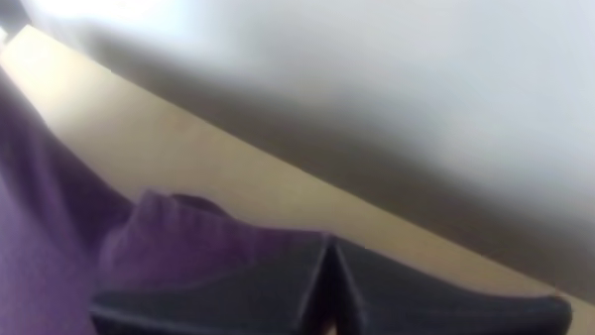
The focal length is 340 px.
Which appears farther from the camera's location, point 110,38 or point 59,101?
point 110,38

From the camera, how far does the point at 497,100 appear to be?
25.5 cm

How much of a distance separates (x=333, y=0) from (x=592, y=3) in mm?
214

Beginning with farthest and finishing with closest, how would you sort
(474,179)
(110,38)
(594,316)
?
(110,38), (474,179), (594,316)

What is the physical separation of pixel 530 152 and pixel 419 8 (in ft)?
0.570

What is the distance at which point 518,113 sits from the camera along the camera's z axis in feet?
0.820

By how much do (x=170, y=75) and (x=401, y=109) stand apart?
41.8 centimetres

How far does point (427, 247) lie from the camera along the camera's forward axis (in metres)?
0.258

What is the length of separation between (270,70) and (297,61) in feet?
0.171

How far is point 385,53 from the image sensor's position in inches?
11.38

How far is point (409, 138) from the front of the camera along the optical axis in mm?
357

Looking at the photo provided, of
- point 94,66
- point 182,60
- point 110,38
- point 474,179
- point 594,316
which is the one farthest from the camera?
point 110,38

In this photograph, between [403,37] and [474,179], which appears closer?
[403,37]

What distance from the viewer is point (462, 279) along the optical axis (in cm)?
24.0

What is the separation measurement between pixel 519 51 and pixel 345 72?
6.92 inches

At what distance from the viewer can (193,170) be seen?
0.309 metres

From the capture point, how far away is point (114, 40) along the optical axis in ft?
1.922

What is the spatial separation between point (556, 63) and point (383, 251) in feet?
0.670

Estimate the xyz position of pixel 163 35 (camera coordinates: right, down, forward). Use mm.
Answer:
(-214, -203, 474)

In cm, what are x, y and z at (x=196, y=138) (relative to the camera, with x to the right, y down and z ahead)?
(-10.1, -2.8, 32.9)

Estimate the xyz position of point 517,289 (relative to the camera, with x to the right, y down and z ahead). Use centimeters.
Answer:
(18.0, 10.5, 22.8)

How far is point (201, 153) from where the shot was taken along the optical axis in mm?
319

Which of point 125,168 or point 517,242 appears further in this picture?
point 517,242
